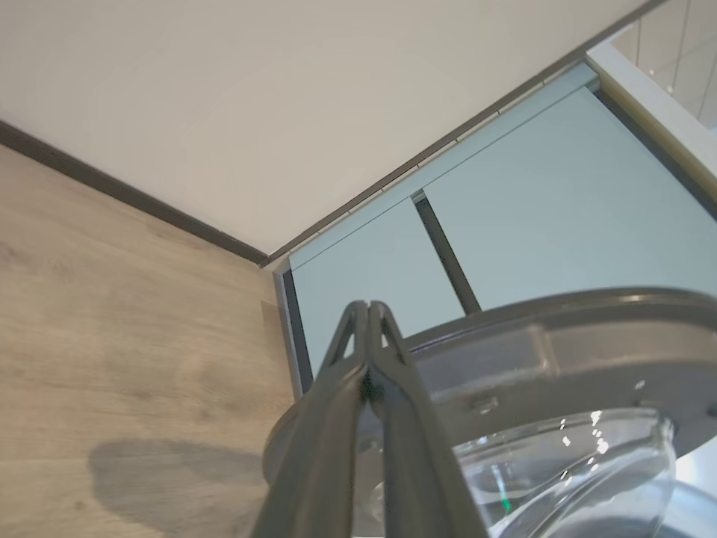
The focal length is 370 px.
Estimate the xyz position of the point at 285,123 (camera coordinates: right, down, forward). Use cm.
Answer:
(-14.7, -29.3, 73.0)

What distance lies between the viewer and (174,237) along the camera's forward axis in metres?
0.856

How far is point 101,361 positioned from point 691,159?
0.980 meters

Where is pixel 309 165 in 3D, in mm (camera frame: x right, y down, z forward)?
(-110, -232, 818)

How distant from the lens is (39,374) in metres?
0.502

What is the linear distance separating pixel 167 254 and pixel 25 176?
0.912ft

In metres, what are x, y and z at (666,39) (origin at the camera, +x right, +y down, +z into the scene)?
(0.665, -0.497, 0.722)

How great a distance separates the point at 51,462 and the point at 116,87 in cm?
58.7

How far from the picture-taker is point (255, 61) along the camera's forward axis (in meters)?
0.630

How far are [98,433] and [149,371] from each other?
126 millimetres

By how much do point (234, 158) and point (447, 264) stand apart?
49.8cm

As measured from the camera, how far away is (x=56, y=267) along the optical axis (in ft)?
1.972

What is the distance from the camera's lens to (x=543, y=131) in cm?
70.3

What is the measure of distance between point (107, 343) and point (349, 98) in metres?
0.614

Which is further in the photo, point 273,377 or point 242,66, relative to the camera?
point 273,377

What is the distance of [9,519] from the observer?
397 millimetres

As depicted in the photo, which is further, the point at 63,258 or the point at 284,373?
the point at 284,373

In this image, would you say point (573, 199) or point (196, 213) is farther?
point (196, 213)

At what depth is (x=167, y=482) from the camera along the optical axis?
55.7 cm

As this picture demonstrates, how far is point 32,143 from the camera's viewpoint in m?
0.661

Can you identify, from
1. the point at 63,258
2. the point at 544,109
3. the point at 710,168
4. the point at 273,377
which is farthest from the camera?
the point at 273,377

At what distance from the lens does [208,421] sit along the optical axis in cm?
66.9

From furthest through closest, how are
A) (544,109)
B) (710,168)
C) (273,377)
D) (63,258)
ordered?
(273,377)
(544,109)
(63,258)
(710,168)
